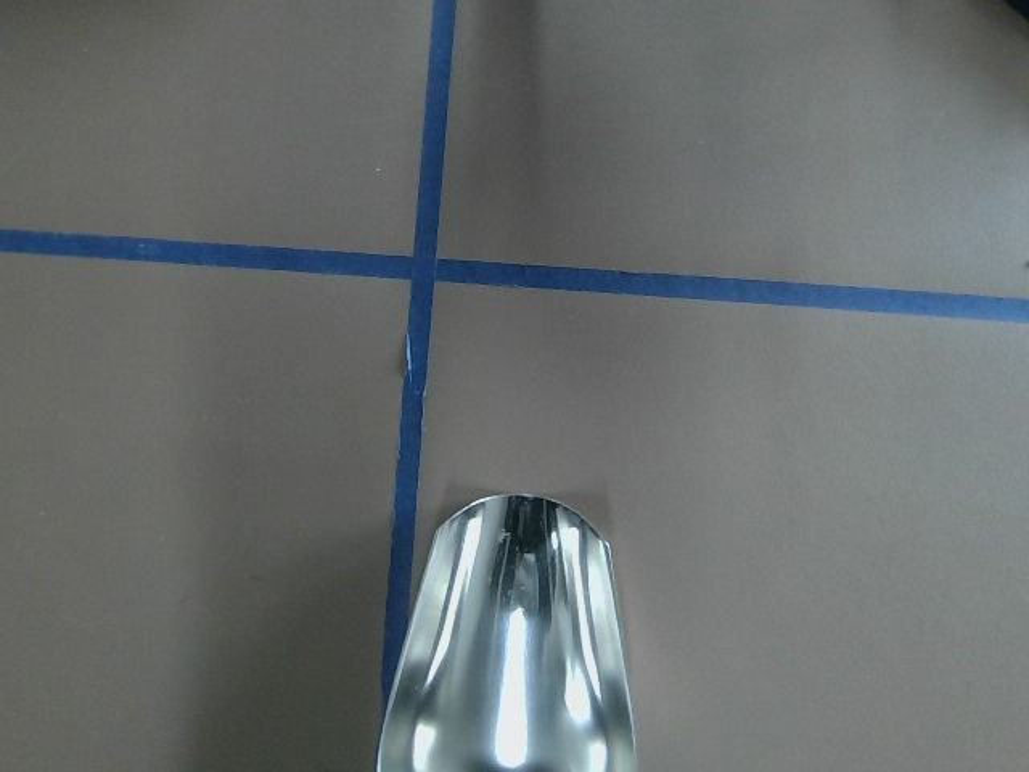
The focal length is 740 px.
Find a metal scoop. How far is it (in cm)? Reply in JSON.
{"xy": [526, 610], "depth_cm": 30.0}
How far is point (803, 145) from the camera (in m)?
0.32
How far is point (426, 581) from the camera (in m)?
0.31
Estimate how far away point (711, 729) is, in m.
0.32
